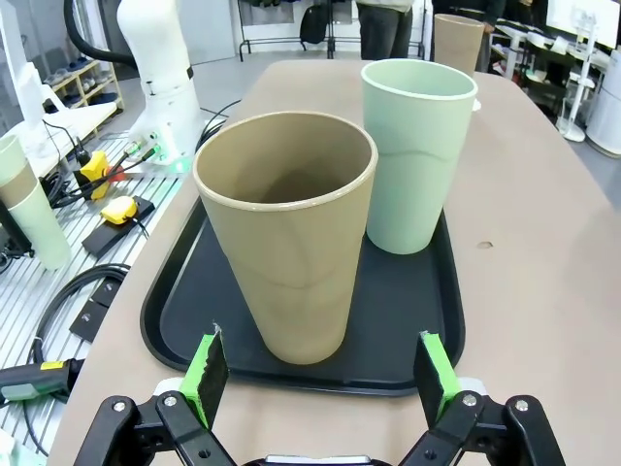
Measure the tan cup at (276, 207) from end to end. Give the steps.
Actual span ≈ 13.3 cm
Endpoints: (256, 324), (294, 112)
Apparent span = sqrt((294 - 256)^2 + (324 - 112)^2) = 215 px
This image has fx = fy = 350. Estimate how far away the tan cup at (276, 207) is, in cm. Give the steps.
Distance = focal length * actual span / apparent span = 350 * 13.3 / 215 = 21.7 cm
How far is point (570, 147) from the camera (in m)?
0.473
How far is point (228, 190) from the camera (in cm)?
19.2
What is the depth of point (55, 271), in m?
0.525
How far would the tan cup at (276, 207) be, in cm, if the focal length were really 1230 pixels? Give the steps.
Distance = focal length * actual span / apparent span = 1230 * 13.3 / 215 = 76.1 cm
